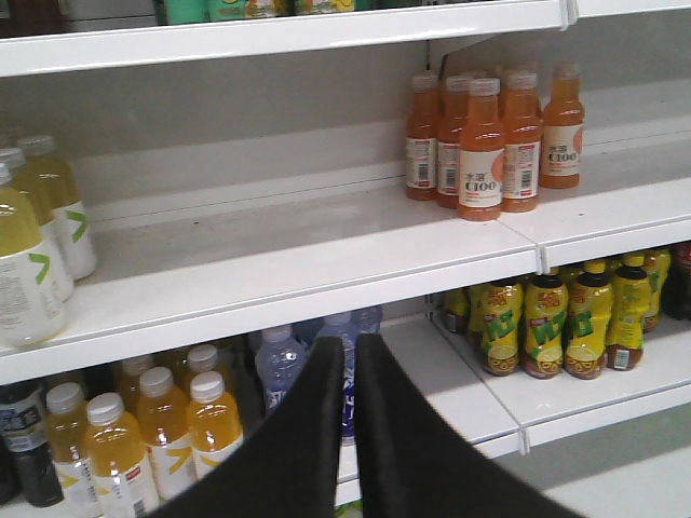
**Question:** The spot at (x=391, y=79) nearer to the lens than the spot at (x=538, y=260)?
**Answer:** no

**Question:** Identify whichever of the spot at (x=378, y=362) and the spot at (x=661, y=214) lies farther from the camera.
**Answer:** the spot at (x=661, y=214)

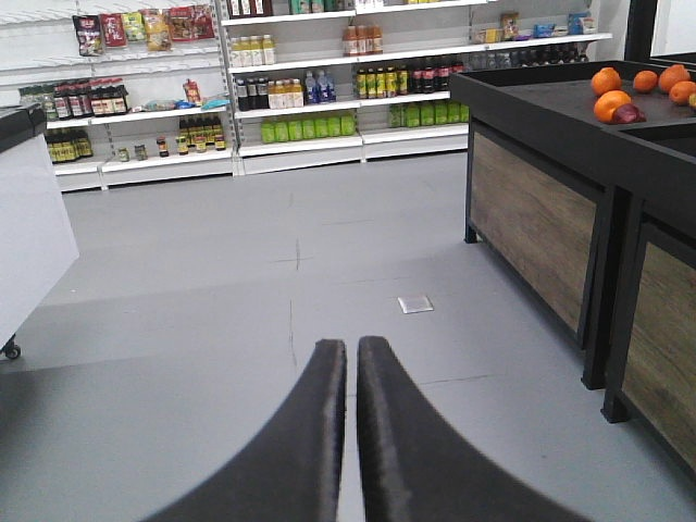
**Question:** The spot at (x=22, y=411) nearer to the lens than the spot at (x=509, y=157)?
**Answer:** yes

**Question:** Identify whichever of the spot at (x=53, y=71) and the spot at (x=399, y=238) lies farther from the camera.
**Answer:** the spot at (x=53, y=71)

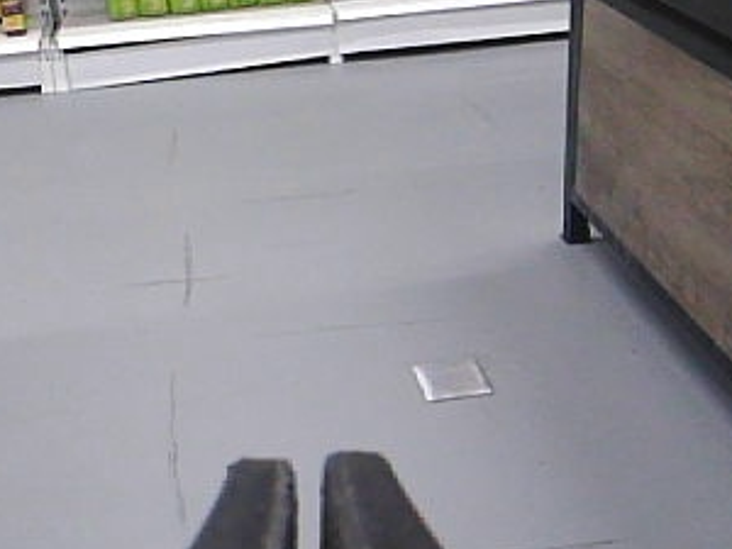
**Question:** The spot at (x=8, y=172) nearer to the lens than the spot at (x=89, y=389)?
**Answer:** no

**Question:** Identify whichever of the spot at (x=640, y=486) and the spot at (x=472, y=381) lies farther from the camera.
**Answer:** the spot at (x=472, y=381)

